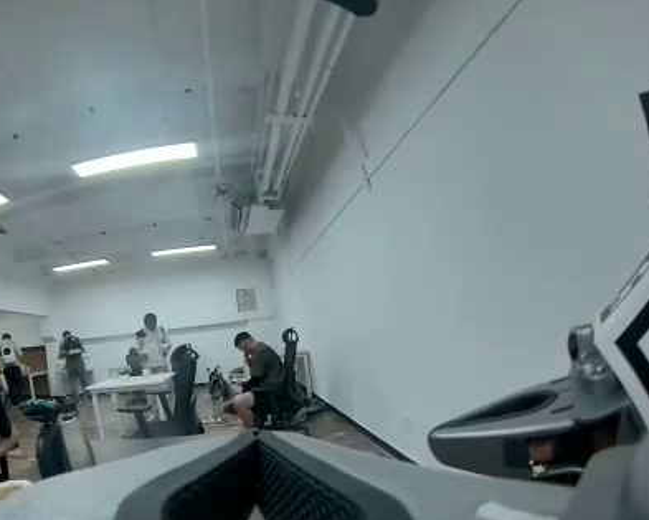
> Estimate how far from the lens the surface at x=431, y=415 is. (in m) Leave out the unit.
1.40
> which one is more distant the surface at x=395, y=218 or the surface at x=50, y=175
surface at x=50, y=175
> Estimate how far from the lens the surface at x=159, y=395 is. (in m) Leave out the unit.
1.58
